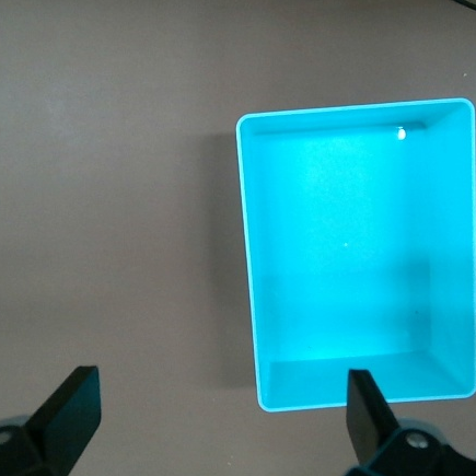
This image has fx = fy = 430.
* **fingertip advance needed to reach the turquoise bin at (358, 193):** 37.0 centimeters
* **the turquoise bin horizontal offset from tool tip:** 14.2 centimeters right
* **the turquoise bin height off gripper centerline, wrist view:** 5.7 centimeters up
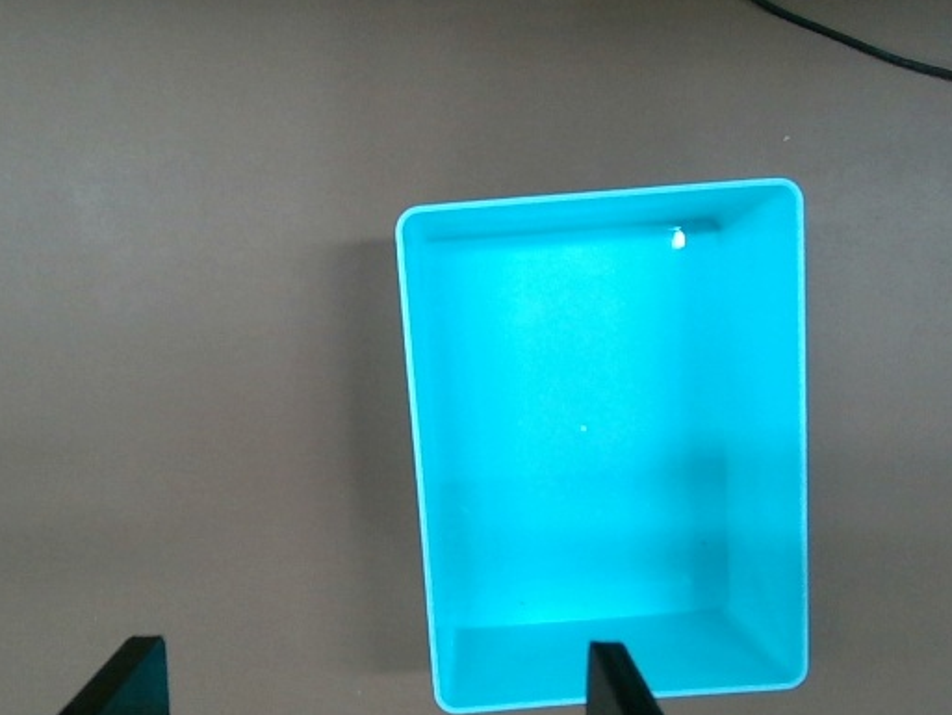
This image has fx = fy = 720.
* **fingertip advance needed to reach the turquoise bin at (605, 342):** 36.8 centimeters
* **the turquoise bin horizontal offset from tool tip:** 14.1 centimeters right
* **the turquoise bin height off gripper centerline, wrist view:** 5.7 centimeters up
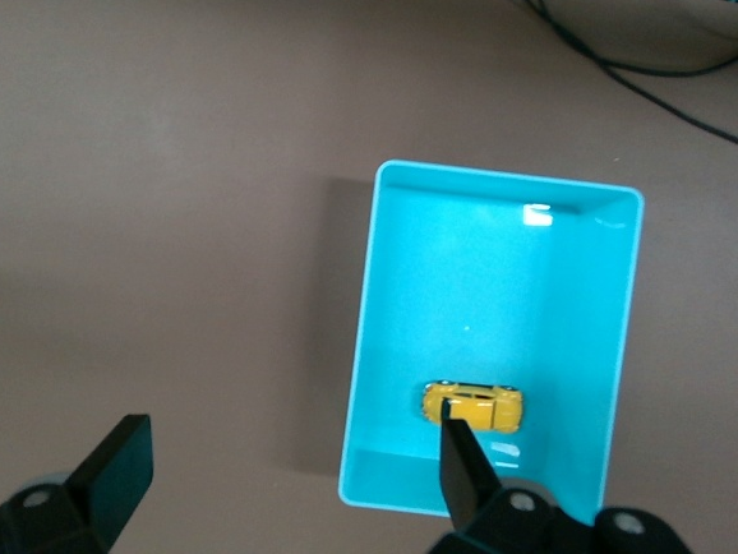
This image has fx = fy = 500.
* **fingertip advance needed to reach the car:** 33.0 centimeters
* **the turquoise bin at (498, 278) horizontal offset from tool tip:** 19.5 centimeters right
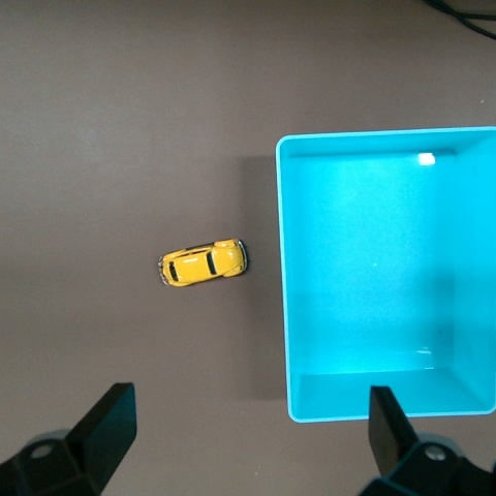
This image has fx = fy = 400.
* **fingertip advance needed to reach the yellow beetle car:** 33.6 centimeters
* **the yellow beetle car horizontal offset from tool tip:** 9.4 centimeters left
